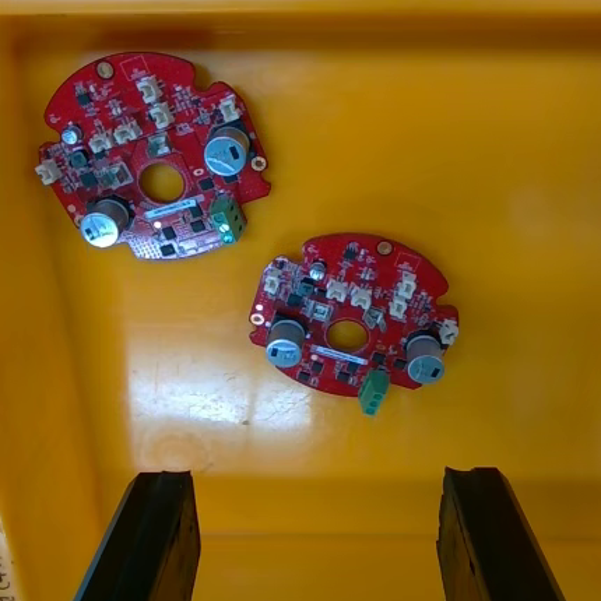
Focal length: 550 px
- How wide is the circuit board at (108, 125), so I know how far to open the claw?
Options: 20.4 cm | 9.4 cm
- 9.4 cm
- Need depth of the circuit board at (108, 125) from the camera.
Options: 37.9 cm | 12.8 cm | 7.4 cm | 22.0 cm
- 22.0 cm
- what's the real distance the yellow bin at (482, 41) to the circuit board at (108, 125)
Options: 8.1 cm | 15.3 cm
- 15.3 cm
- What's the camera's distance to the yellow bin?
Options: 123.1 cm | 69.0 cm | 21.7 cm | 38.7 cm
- 21.7 cm
